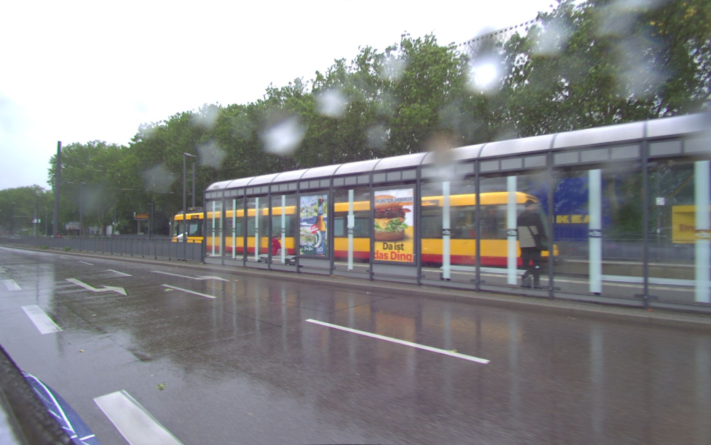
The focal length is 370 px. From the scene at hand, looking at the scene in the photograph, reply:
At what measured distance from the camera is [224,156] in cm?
4157

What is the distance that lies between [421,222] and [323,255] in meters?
3.21

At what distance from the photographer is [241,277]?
11.8 meters

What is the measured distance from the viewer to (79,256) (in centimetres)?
2302

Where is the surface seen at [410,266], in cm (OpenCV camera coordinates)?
(142, 104, 866)

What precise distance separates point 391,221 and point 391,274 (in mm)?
1262

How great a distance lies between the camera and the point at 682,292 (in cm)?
728

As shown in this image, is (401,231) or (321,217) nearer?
(401,231)

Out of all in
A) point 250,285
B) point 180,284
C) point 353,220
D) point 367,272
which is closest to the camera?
point 353,220

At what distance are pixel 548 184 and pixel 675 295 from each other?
320 cm

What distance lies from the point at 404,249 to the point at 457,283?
56.6 inches

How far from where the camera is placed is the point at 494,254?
13.9 meters

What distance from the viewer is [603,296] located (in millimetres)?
6299

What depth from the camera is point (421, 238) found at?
8.55 meters

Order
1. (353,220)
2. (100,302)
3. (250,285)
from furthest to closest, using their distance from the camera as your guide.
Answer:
(250,285), (353,220), (100,302)

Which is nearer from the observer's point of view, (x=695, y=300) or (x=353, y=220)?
(x=695, y=300)

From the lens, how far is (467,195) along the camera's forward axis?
14.7m

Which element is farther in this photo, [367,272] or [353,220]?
[367,272]

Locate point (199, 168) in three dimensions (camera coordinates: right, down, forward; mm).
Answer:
(-19365, -6599, 47343)

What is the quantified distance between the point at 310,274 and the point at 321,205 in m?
2.06

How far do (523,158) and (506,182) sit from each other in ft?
6.67

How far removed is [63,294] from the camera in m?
8.86

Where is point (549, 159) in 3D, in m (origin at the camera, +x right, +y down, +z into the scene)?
(3.72, -1.12, 6.87)
